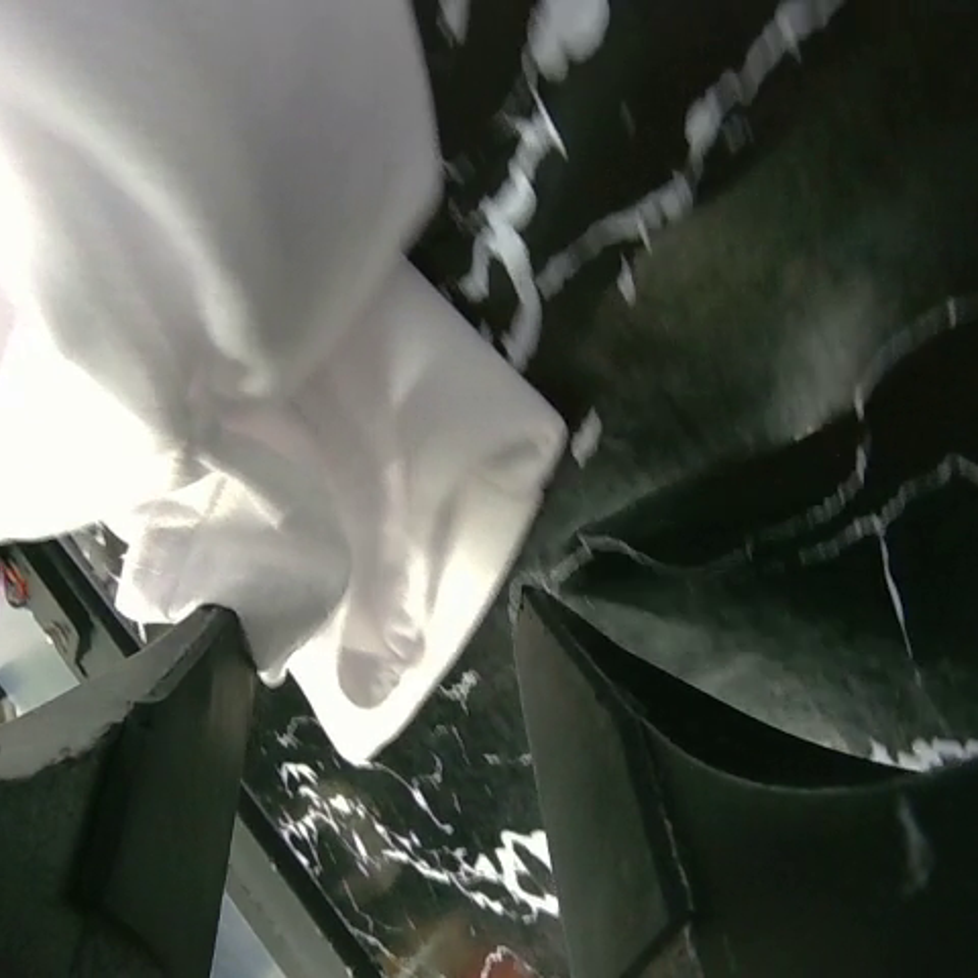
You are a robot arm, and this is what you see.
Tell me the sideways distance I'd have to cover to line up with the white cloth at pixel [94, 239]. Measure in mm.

Left: 38mm.

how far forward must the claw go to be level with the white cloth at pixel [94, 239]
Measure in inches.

About 0.6in.

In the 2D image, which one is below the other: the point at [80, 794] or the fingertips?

The point at [80, 794].

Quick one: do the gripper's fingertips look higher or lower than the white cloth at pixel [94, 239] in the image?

Lower.

